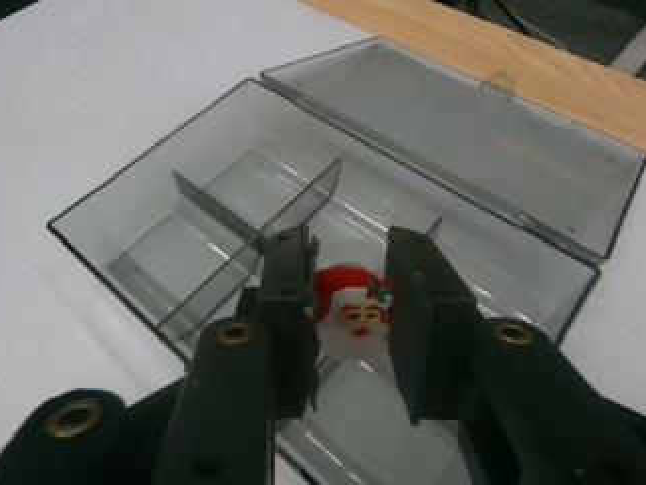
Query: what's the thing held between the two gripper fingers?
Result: a small santa face figure
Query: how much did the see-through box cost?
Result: can't tell from the photo
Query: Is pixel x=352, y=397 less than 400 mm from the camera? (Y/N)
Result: Y
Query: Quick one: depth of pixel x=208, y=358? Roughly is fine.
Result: around 64 mm
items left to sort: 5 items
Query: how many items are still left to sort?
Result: 5 items
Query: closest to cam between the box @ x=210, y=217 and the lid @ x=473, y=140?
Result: the box
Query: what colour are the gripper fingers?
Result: black
